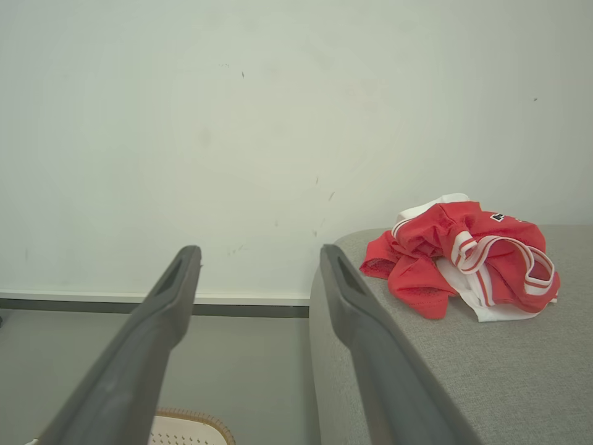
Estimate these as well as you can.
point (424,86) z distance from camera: 23 in.
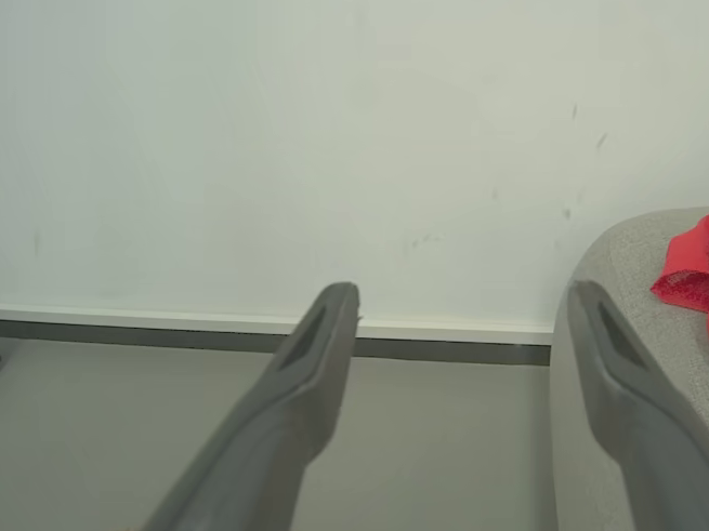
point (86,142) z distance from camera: 30 in.
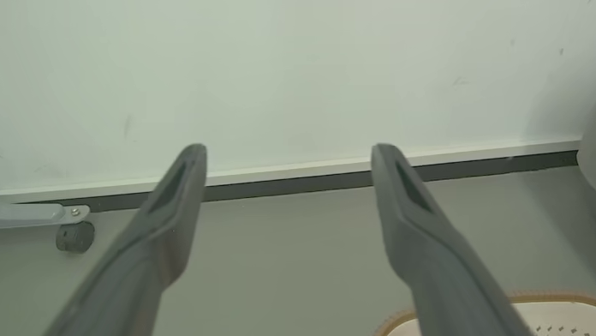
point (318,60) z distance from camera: 27 in.
